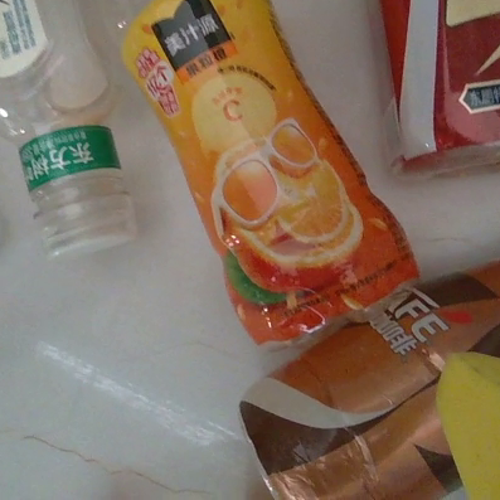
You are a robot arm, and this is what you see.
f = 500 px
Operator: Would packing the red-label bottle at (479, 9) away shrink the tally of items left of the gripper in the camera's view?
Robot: no
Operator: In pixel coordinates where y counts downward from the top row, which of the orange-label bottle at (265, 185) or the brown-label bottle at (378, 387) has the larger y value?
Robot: the brown-label bottle
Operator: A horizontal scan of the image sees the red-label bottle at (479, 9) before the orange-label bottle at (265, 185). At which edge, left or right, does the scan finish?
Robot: left
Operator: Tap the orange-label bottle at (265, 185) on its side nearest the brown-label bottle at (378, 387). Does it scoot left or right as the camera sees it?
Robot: left
